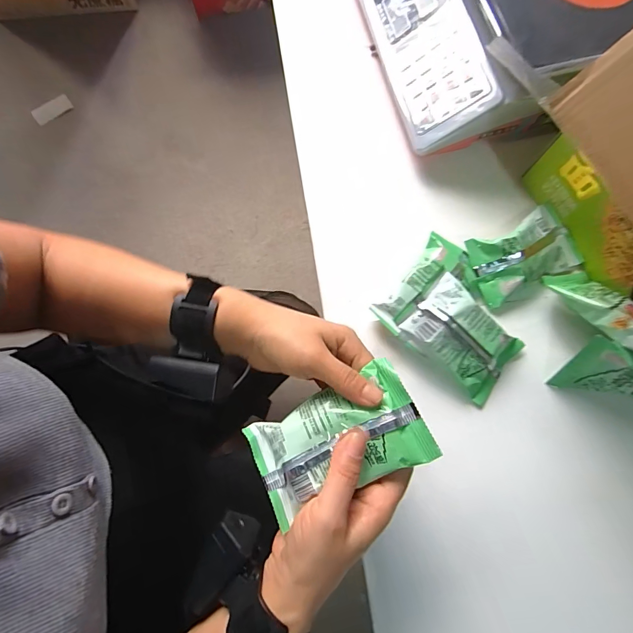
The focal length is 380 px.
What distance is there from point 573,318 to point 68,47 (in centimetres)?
148.7

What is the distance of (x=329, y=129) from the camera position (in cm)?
68.0

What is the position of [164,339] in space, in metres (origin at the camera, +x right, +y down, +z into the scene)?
(-0.129, 0.019, 0.322)

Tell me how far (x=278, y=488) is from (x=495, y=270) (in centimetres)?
32.4

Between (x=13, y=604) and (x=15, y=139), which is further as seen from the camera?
(x=15, y=139)

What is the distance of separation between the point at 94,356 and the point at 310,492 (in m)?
0.29

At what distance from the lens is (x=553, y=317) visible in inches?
17.21

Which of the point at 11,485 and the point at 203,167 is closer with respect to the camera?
the point at 11,485

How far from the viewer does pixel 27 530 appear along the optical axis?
19.9cm

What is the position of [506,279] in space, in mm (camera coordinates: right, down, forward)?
(212, -42, 423)

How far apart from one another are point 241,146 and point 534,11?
74.2 centimetres

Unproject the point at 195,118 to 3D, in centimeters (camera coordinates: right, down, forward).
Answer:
(-33.1, -53.8, 102.8)

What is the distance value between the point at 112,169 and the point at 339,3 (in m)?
0.72

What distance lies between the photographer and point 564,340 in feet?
1.42

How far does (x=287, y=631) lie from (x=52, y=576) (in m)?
0.15

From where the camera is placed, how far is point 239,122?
3.330 ft

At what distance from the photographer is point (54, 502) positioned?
0.697 ft

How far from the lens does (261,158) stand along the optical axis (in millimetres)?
986

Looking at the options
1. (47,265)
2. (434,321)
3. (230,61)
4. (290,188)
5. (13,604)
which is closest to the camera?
(13,604)

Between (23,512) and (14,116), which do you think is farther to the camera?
(14,116)

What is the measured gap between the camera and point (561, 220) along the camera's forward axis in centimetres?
44.6

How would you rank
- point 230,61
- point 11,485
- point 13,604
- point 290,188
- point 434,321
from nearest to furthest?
point 13,604, point 11,485, point 434,321, point 290,188, point 230,61

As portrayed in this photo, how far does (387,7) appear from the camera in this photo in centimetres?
49.7
